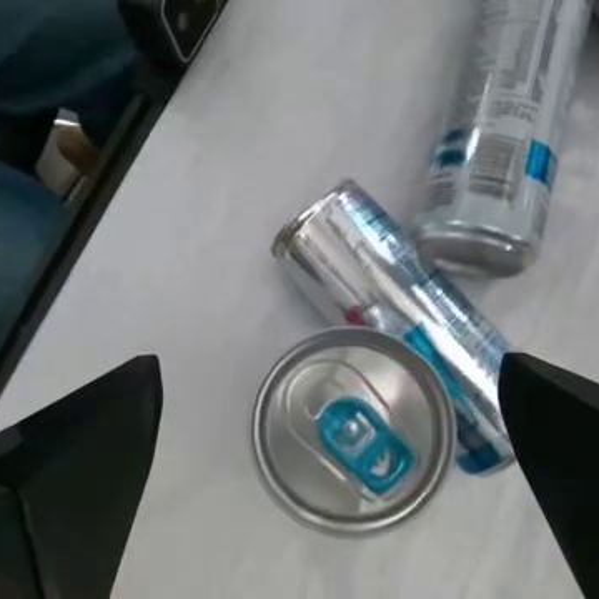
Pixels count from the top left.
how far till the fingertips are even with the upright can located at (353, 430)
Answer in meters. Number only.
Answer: 0.023
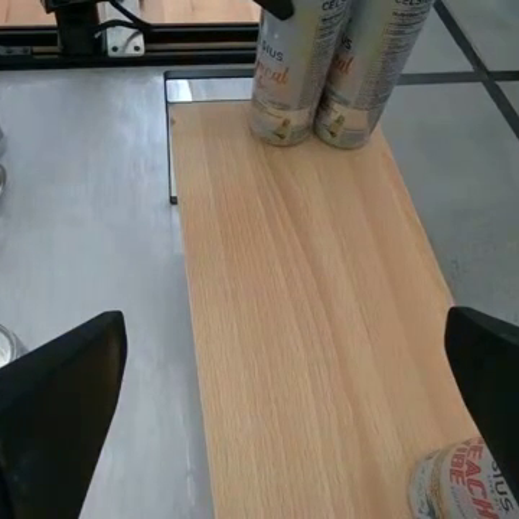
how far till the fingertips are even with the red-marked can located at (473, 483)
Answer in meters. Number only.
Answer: 0.069
